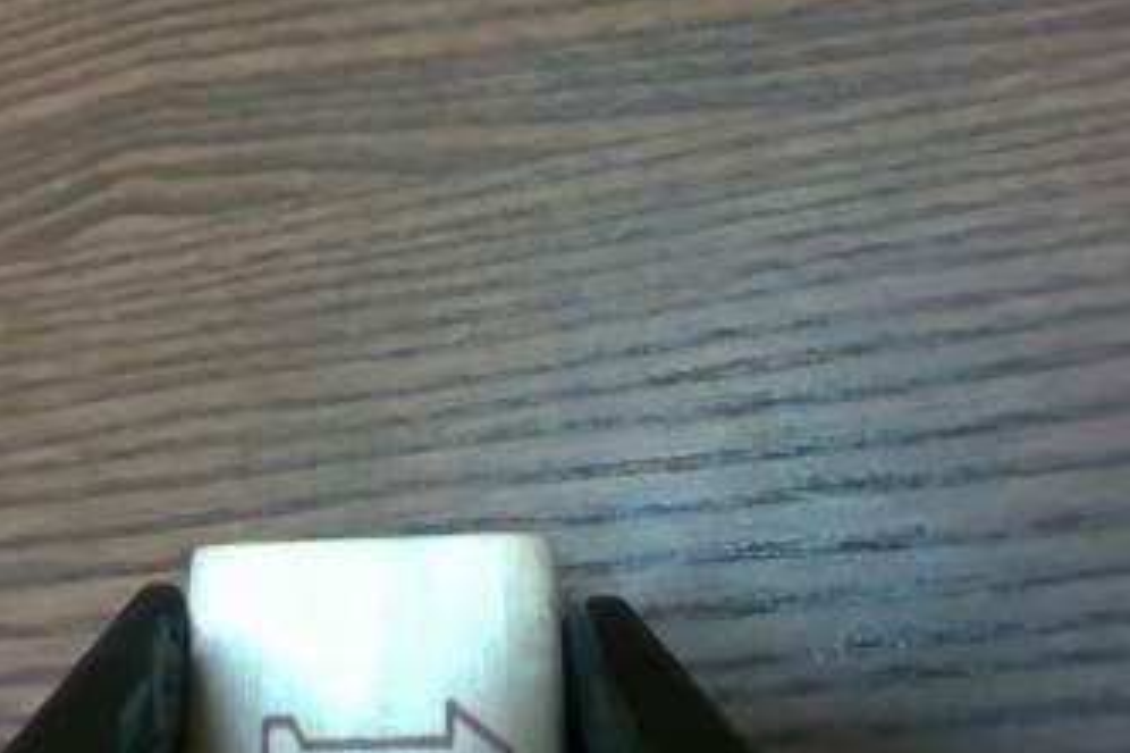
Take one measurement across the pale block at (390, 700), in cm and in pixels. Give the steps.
Real size ≈ 2.7 cm
Opposite edges: (192, 700), (559, 700)
Size in the image = 559 - 192 = 367 px
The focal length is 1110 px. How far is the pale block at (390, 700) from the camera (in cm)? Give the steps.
Depth = focal length * real size / size in the image = 1110 * 2.7 / 367 = 8.2 cm
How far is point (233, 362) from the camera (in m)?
0.13
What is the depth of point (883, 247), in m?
0.12
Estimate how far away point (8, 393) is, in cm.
13.9
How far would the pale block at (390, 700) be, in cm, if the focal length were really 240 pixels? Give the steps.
Depth = focal length * real size / size in the image = 240 * 2.7 / 367 = 1.8 cm
